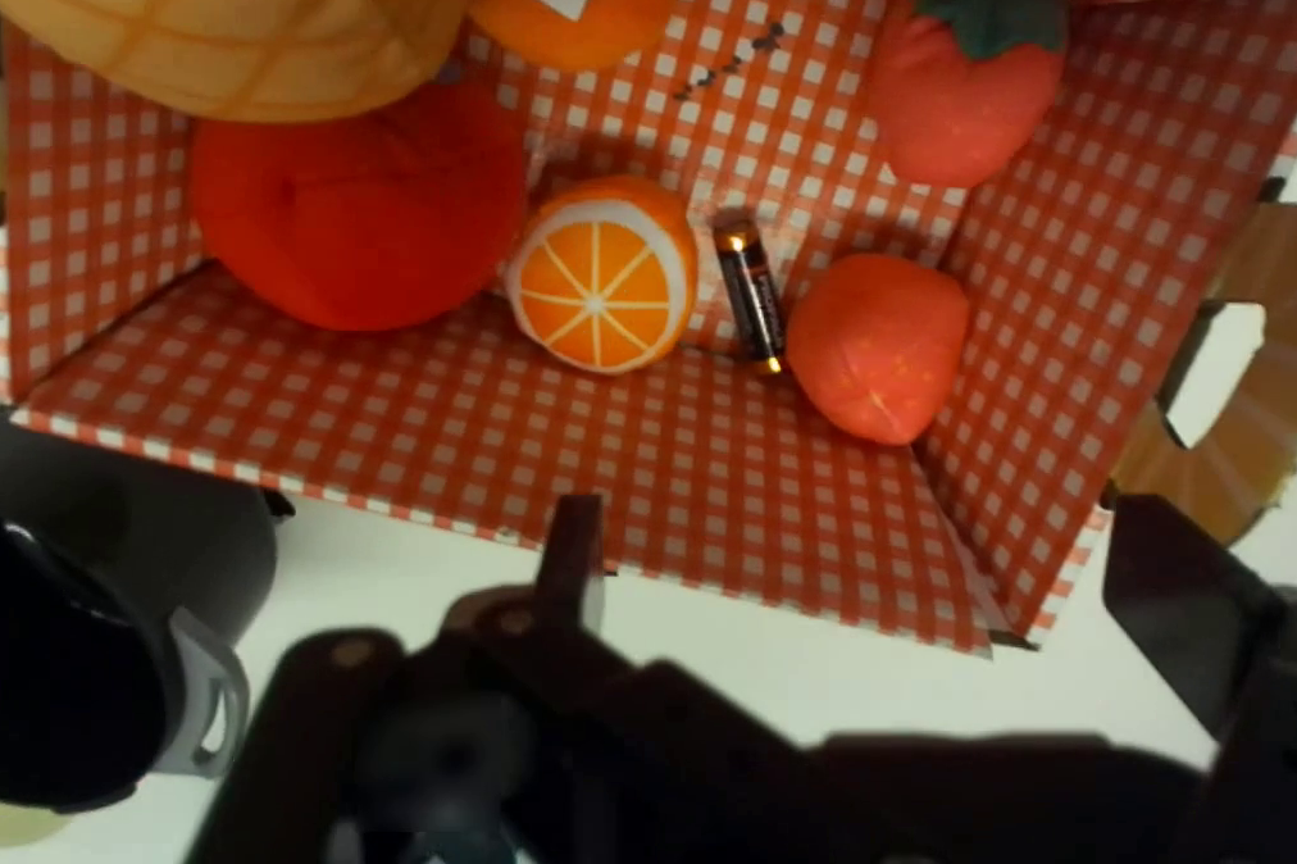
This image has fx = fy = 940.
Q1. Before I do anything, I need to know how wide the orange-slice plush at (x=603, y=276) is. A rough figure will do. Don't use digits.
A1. Five centimetres

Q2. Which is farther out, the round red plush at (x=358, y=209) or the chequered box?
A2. The chequered box

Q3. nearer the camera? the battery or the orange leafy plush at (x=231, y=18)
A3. The orange leafy plush

